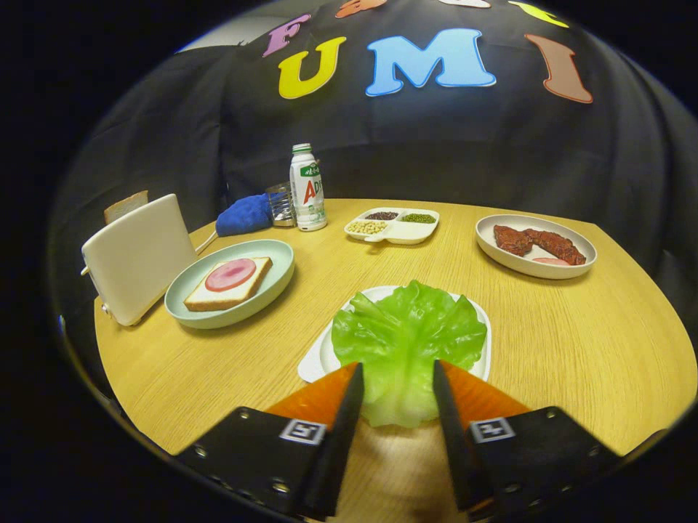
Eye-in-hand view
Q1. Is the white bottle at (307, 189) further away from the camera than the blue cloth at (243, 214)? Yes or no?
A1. No

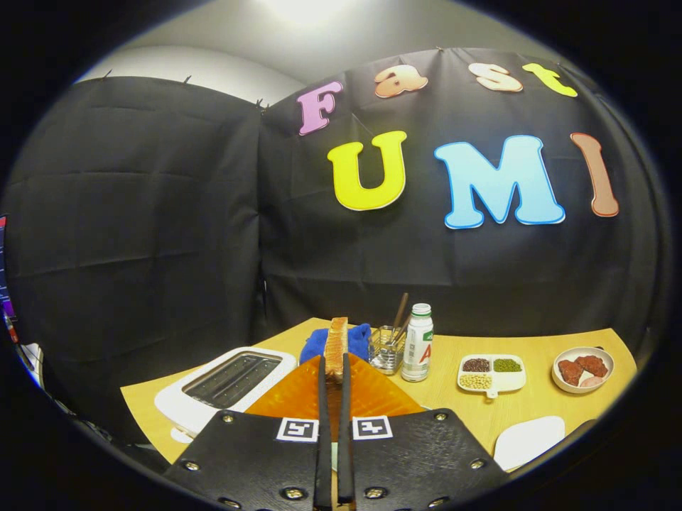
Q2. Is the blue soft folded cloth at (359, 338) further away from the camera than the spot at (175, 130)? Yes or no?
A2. No

